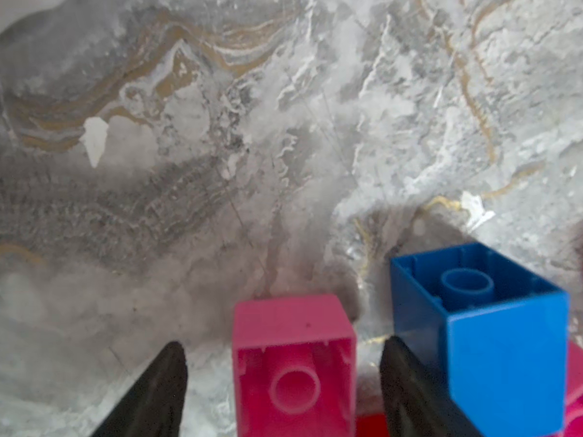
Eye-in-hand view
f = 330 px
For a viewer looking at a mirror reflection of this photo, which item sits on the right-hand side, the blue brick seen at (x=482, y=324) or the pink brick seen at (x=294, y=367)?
The pink brick
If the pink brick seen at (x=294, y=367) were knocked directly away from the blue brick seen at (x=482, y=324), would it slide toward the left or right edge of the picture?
Left
